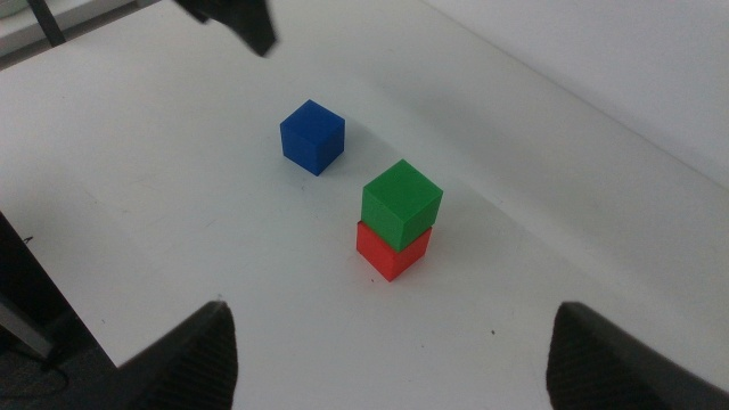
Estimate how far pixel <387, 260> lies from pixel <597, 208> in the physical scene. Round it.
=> 0.26 meters
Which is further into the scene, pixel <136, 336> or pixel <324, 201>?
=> pixel <324, 201>
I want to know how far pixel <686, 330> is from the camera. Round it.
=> 0.50 meters
